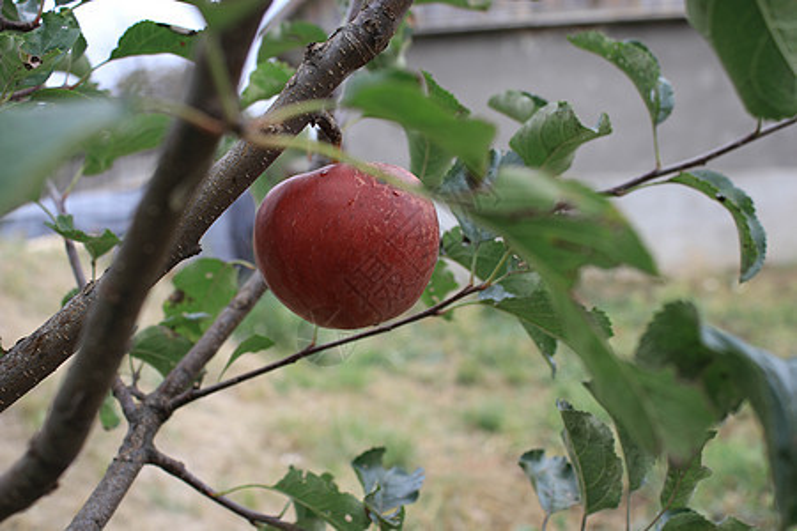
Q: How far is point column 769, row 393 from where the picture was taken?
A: 34.3 centimeters
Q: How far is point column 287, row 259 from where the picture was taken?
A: 48.1 centimeters
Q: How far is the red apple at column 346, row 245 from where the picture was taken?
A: 47.2 centimeters
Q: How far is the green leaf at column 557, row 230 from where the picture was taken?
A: 35.3 centimeters
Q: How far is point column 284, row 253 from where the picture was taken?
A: 48.1 centimeters
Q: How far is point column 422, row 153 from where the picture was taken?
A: 58.1 centimeters
